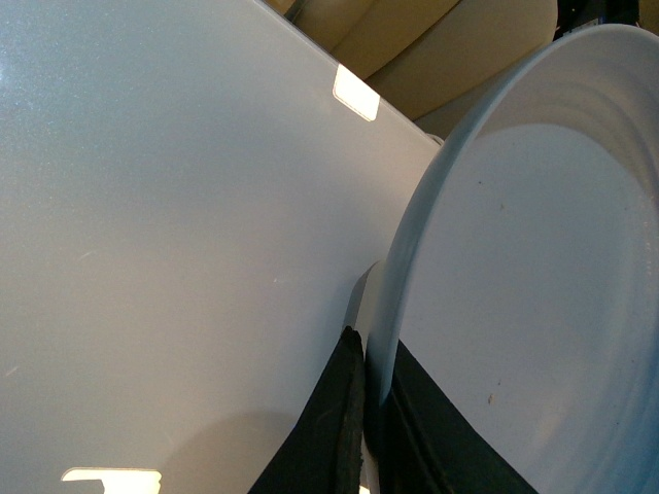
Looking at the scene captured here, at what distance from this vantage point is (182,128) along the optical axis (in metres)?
0.391

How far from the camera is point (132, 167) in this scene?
35.6 centimetres

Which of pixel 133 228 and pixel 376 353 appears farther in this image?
pixel 133 228

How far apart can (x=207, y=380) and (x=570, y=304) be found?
1.004 ft

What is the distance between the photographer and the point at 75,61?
13.36 inches

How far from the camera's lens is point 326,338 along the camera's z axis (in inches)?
18.06

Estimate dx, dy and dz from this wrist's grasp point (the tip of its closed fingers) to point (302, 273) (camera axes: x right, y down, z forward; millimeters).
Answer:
(-38, 1, 349)

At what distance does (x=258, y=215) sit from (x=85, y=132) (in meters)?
0.169

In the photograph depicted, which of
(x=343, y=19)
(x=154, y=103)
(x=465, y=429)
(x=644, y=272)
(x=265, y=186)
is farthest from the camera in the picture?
(x=343, y=19)

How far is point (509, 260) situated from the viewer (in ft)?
0.449

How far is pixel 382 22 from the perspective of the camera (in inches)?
24.52

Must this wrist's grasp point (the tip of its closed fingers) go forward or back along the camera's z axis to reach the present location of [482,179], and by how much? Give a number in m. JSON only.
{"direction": "forward", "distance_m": 0.025}

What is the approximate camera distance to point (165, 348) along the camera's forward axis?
1.148 ft

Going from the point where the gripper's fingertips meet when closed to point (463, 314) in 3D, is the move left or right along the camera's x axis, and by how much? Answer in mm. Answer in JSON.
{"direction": "right", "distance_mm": 33}

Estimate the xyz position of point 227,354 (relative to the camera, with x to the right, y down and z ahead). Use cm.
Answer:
(-9.5, 9.5, 38.4)

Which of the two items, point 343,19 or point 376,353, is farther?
point 343,19

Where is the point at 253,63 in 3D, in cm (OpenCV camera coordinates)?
(-8.3, -21.1, 45.5)

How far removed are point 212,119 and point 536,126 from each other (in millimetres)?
347

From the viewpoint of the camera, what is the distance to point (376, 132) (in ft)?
1.867

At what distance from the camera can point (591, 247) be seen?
164mm

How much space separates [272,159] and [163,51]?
0.476 ft

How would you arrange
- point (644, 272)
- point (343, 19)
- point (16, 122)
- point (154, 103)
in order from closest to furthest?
point (644, 272)
point (16, 122)
point (154, 103)
point (343, 19)

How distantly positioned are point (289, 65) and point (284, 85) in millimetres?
31

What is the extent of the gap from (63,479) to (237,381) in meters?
0.146

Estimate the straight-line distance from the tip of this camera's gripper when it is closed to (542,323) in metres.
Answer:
0.086

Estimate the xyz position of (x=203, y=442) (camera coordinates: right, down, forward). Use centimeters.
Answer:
(-11.0, 16.6, 35.7)

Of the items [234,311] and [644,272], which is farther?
[234,311]
